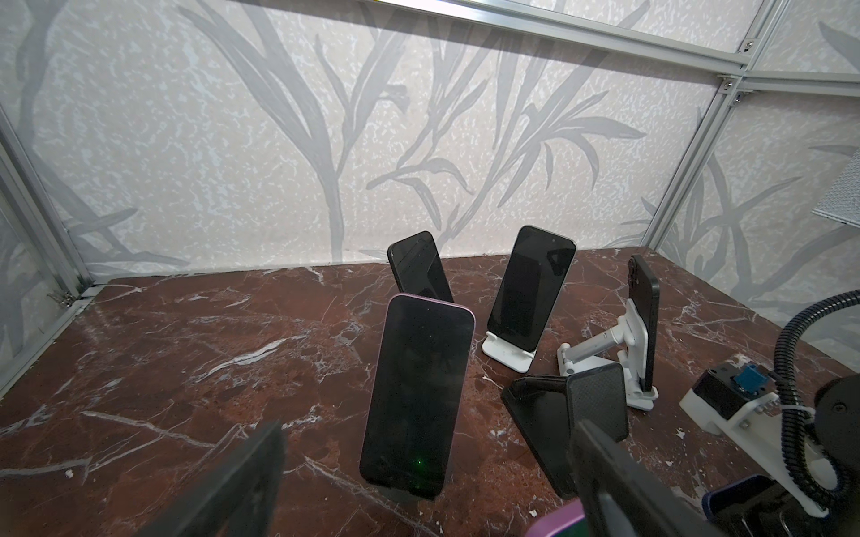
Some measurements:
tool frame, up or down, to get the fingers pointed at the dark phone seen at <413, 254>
down
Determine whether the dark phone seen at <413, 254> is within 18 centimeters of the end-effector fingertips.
nope
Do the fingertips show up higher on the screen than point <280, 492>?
yep
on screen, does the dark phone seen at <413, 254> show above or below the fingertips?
above
